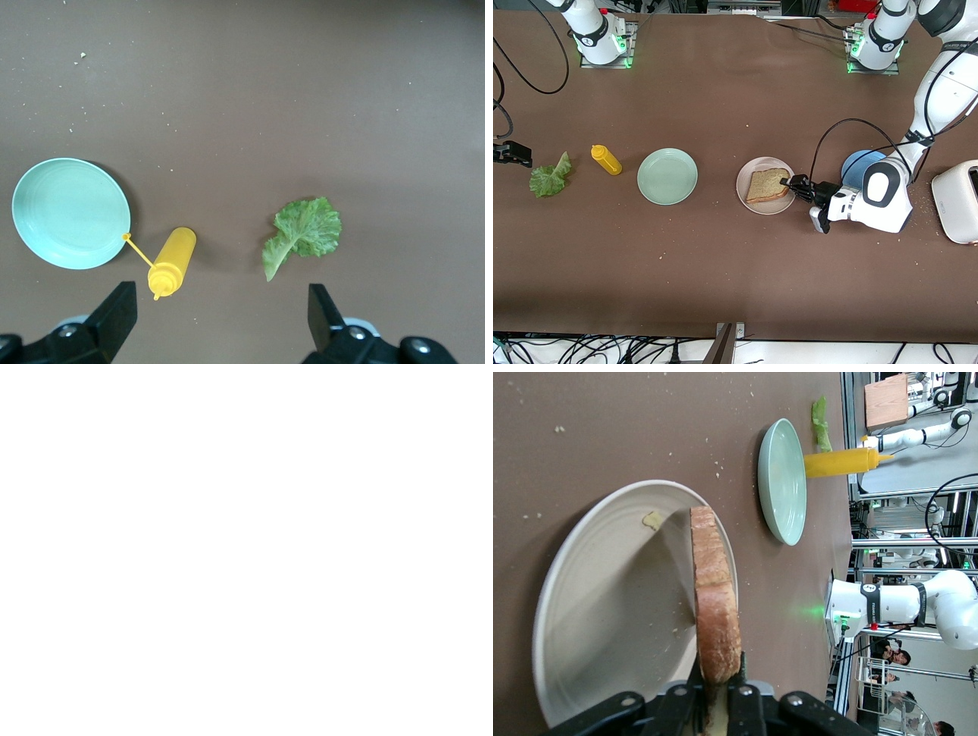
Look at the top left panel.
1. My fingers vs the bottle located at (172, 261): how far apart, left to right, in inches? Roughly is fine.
My estimate is 3 in left.
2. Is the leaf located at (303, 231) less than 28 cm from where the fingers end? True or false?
False.
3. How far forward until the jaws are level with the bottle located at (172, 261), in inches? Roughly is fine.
Still 9 in.
